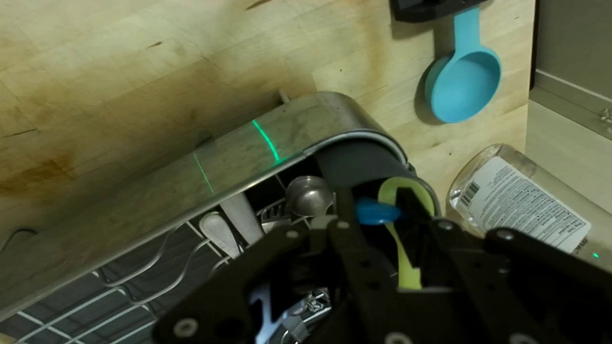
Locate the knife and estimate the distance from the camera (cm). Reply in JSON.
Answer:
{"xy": [375, 212], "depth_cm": 15.9}

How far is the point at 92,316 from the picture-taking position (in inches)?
12.96

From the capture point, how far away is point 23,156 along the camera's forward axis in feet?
0.91

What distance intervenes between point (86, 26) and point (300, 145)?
0.569 feet

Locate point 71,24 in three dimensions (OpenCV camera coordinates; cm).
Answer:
(-16.1, -10.1, 23.8)

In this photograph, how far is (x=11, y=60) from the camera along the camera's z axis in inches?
9.46

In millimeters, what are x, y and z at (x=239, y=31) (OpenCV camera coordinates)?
(-53, -110, 271)

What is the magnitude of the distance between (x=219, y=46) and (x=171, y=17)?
3.8cm

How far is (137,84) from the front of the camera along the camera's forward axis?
27.2 cm

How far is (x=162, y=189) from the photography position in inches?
9.13

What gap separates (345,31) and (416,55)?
7.6cm

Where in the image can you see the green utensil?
(404, 260)

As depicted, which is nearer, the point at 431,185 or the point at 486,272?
the point at 486,272

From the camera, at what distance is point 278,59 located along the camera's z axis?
0.957 ft

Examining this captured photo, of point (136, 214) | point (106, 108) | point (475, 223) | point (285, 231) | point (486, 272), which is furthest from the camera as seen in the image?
point (475, 223)

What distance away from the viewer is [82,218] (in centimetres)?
24.4

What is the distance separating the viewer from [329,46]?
29.8 centimetres

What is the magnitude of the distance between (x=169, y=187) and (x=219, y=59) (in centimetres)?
11.3

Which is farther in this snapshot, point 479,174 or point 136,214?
point 479,174
